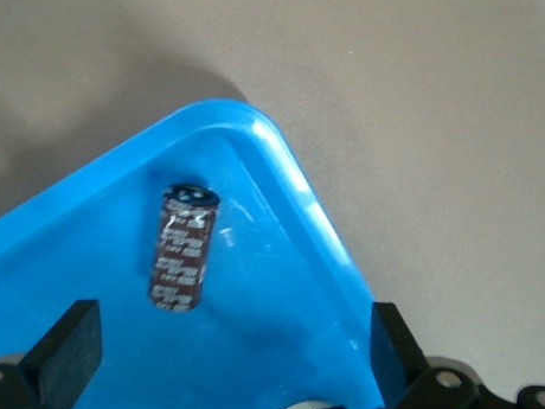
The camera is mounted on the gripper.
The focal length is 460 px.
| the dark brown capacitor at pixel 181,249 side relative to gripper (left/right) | left |
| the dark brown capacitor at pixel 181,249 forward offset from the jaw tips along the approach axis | 65 mm |
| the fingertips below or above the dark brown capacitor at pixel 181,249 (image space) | below |
